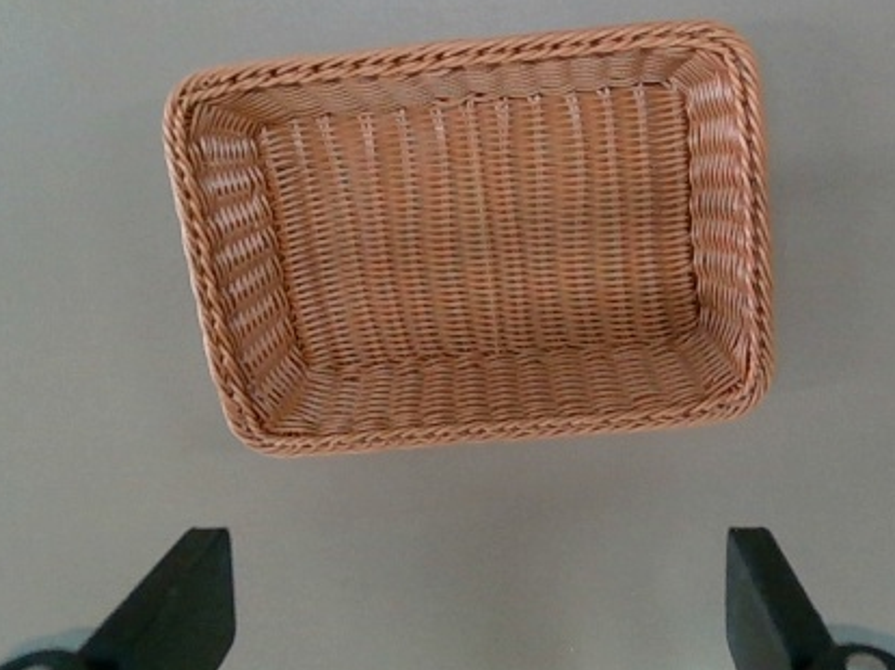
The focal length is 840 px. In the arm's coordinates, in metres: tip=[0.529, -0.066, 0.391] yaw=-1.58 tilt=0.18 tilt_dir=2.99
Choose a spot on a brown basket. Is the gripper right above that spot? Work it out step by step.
Brown basket: at (457, 240)
Spot straight below the gripper: (532, 171)
Gap right in the picture: about -0.050 m
Gap up in the picture: about -0.045 m
Picture right, in the arm's axes = (cos(yaw), sin(yaw)) = (cos(-1.58), sin(-1.58)) = (-0.009, -1.000)
Picture up, in the arm's axes = (-sin(yaw), cos(yaw)) = (1.000, -0.009)
Move = gap right * picture right + gap up * picture up = -0.050 * (-0.009, -1.000) + (-0.045) * (1.000, -0.009) = (-0.045, 0.050) m
Goal = tip + move = (0.529, -0.066) + (-0.045, 0.050) = (0.484, -0.016) m
Distance to move = sqrt((-0.045)^2 + 0.050^2) = 0.067 m
Lined up (within 0.02 m)? 0.067 >= 0.02, so no
